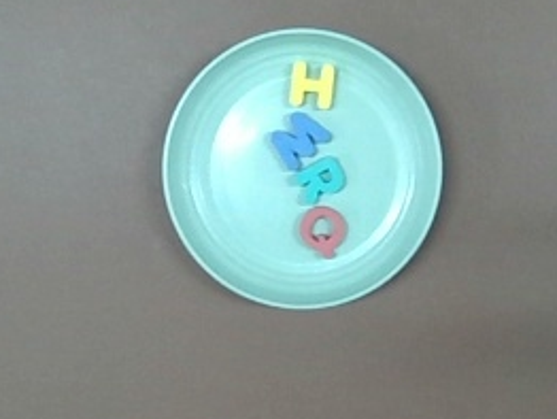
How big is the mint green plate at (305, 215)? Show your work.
True size ≈ 19.8 cm
Opposite edges: (301, 30), (301, 307)
Size in pixels = 307 - 30 = 277 px
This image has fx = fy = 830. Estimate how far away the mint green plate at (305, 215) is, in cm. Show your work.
Depth = focal length * true size / size in pixels = 830 * 19.8 / 277 = 59.3 cm
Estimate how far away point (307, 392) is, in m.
0.64
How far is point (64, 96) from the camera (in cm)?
60.9
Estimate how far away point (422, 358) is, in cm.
63.0
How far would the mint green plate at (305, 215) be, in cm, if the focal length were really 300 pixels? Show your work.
Depth = focal length * true size / size in pixels = 300 * 19.8 / 277 = 21.4 cm
